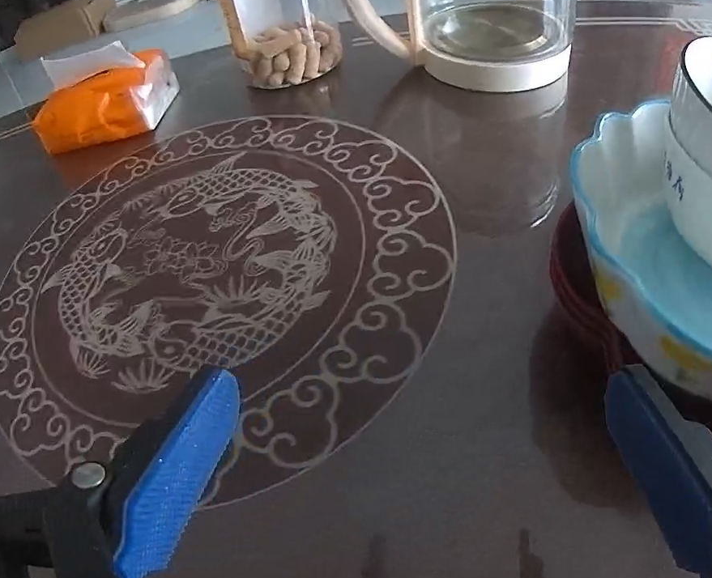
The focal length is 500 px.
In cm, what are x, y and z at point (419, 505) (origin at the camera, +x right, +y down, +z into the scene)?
(2.5, 9.6, 20.4)

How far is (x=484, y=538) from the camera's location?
7.43 inches

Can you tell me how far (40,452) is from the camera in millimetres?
247

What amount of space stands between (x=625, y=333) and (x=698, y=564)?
4.41 inches

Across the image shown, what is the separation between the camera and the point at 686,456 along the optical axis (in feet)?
0.238

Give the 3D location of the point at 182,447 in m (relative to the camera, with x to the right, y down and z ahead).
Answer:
(-0.035, 0.032, 0.093)

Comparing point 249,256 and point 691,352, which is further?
point 249,256

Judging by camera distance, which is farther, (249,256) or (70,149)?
(70,149)

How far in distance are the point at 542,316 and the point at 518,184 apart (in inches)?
4.11

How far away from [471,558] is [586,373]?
10.5 cm

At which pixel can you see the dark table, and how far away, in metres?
(494, 163), 0.328 metres

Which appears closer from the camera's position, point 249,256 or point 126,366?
point 126,366

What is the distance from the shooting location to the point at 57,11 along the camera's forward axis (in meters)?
2.097

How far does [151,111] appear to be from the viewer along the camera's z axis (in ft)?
1.392

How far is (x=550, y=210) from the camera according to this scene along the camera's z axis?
0.962 ft

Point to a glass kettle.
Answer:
(494, 2)

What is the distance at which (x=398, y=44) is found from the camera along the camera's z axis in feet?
1.301

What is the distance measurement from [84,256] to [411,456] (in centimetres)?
28.2

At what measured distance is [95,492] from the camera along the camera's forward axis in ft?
0.246

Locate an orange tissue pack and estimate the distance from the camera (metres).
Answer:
(105,99), 0.412 metres
